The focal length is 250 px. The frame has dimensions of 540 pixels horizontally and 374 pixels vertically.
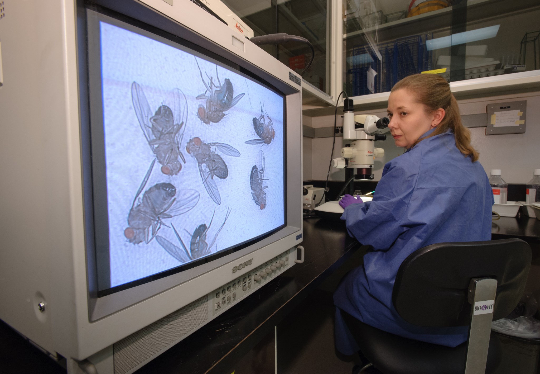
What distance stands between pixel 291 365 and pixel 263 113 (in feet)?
4.56

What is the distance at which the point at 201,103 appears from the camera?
0.45 metres

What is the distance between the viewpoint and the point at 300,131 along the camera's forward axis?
2.38 feet

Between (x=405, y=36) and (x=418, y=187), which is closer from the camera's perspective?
(x=418, y=187)

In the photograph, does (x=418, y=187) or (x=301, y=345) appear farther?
(x=301, y=345)

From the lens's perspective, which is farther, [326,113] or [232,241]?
[326,113]

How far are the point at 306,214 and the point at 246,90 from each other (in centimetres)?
104

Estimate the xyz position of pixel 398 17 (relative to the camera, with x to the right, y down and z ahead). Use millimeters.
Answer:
(930, -1225, 1814)

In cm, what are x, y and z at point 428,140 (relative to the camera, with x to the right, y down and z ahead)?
(58, -17, 91)

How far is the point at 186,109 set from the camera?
42 cm

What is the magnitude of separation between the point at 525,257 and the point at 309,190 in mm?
972

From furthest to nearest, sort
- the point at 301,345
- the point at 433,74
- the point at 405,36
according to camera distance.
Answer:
the point at 405,36 > the point at 301,345 > the point at 433,74

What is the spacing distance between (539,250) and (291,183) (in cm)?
182

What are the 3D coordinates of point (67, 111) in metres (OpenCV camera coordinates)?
(-0.22, -0.08, 0.27)

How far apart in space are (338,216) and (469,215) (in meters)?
0.53

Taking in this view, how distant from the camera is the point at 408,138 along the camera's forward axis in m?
1.06

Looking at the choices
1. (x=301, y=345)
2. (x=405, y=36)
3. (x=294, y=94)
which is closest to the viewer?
(x=294, y=94)

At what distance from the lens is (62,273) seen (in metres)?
0.29

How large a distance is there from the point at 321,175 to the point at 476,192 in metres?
1.26

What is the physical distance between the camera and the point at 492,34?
1590 millimetres

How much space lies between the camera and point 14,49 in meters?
0.33

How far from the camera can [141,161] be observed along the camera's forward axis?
0.36 m

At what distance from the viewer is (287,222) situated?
2.45ft
